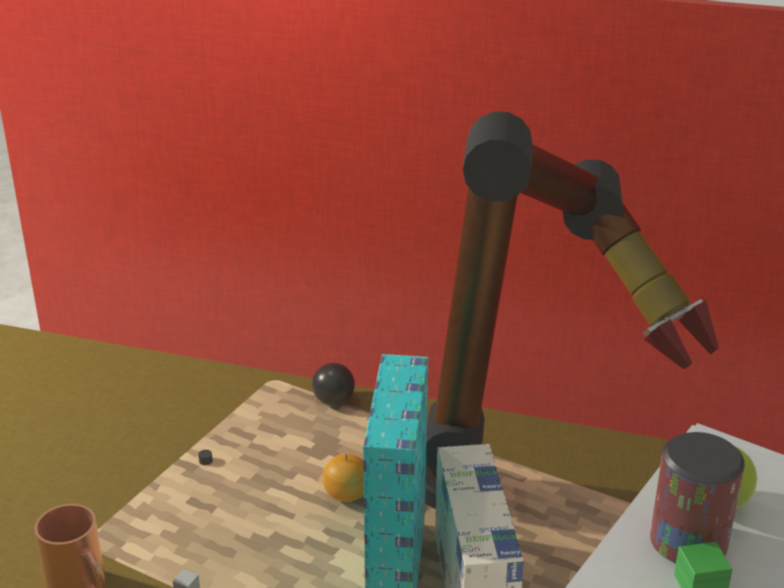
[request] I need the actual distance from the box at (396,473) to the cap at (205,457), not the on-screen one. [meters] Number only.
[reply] 0.47
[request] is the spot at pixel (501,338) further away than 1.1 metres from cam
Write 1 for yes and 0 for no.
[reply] 1
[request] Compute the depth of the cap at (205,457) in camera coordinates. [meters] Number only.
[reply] 1.69
